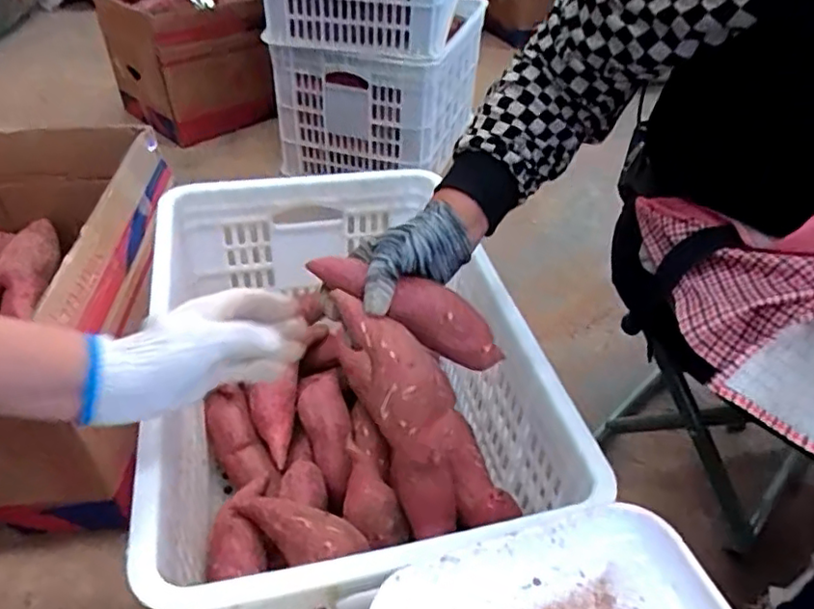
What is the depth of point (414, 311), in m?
0.53
